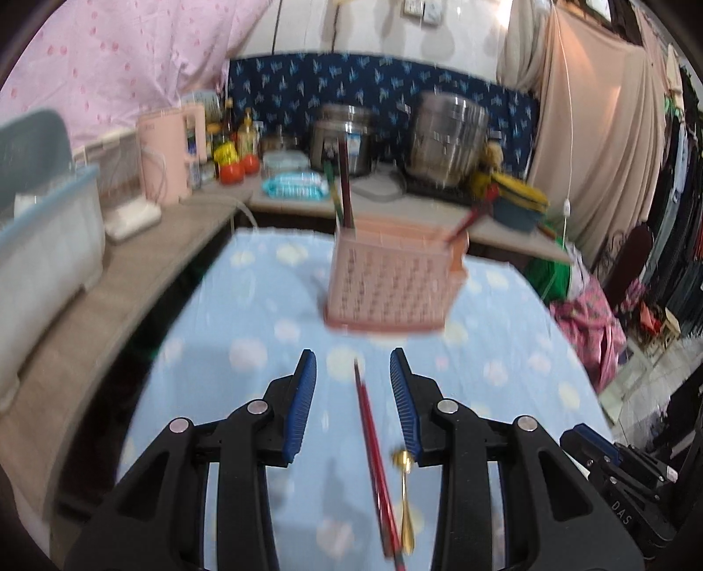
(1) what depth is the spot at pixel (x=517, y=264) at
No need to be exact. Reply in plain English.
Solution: Depth: 859 millimeters.
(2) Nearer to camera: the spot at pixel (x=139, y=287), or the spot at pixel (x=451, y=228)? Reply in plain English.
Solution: I'd say the spot at pixel (x=139, y=287).
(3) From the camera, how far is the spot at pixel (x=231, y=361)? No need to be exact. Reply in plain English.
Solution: Depth: 296 millimeters.
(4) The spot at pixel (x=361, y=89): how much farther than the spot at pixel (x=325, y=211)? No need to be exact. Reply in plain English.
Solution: 257 millimeters behind.
